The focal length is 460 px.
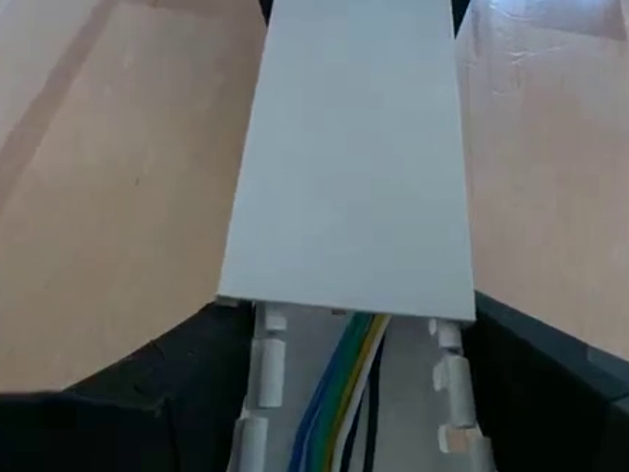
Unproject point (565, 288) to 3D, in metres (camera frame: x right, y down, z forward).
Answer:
(0.078, 0.016, 0.146)

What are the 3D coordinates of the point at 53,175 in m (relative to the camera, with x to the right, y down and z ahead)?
(-0.089, -0.021, 0.155)

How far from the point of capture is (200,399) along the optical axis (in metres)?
0.07

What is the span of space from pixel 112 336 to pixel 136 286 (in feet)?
0.05

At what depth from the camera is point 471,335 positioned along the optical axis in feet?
0.32

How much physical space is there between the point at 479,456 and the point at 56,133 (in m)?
0.16

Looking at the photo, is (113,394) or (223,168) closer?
(113,394)

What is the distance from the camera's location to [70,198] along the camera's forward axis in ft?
0.50

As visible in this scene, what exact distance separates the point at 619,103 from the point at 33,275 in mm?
219

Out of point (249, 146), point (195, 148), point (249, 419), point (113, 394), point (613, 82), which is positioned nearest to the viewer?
point (113, 394)

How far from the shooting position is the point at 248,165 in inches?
4.09

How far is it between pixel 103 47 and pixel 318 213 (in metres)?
0.14

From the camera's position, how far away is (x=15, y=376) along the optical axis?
0.415ft

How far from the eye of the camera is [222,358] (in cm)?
7.8

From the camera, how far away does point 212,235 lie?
0.486 feet

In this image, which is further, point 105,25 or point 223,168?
point 105,25

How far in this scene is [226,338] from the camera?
0.265 feet

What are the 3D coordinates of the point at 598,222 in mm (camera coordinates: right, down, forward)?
(96, -5, 157)

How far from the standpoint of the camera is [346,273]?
0.09 m

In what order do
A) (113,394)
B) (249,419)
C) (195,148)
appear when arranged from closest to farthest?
1. (113,394)
2. (249,419)
3. (195,148)

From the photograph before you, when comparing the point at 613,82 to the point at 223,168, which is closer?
the point at 223,168

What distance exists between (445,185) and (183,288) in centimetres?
8.2

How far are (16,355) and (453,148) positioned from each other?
0.13m
